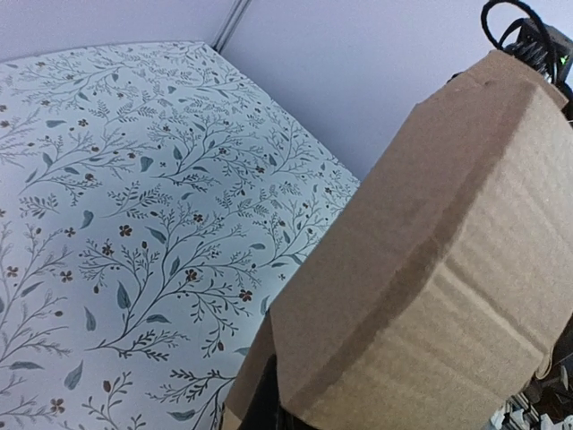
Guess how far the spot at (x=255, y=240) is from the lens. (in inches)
17.3 inches
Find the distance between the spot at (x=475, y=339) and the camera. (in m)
0.061 meters
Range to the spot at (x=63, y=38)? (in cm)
42.5 centimeters
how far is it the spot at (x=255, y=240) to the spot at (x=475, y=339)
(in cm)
39.0 centimeters
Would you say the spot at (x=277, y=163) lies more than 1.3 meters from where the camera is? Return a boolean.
false
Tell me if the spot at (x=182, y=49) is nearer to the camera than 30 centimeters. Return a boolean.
false
